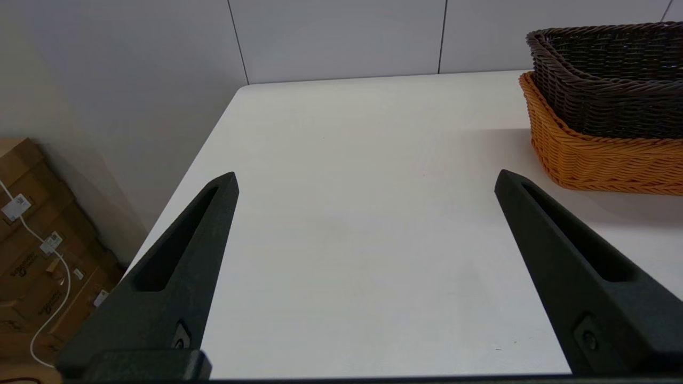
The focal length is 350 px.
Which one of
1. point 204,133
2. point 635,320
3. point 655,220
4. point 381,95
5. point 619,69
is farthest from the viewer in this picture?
point 204,133

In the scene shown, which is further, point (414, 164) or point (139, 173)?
point (139, 173)

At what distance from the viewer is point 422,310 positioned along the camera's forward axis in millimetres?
312

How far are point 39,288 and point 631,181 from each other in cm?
126.6

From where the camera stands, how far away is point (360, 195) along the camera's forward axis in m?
0.439

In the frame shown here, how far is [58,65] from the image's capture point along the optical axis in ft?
2.350

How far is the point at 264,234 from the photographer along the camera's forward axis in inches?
15.49

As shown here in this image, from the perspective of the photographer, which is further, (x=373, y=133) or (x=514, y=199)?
(x=373, y=133)

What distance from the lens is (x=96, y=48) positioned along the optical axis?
27.14 inches

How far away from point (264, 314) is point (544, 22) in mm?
724

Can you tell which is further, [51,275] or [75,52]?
[51,275]

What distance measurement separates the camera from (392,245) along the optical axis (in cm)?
37.2

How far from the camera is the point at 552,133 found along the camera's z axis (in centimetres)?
39.9

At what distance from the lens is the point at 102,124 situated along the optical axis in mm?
808

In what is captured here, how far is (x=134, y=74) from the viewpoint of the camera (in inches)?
28.51

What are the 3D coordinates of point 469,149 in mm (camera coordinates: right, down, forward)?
(181, -71, 507)

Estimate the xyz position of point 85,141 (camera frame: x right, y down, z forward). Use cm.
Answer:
(-66.2, -14.0, 86.4)

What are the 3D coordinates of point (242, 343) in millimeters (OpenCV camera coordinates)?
(-90, 126, 295)

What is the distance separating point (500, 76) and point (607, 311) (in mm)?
735

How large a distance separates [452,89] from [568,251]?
2.092 feet

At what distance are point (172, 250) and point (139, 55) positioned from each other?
0.781m

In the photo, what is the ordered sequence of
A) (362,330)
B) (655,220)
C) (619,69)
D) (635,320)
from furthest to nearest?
(619,69) → (655,220) → (362,330) → (635,320)

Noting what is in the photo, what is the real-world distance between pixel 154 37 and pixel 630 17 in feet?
3.023
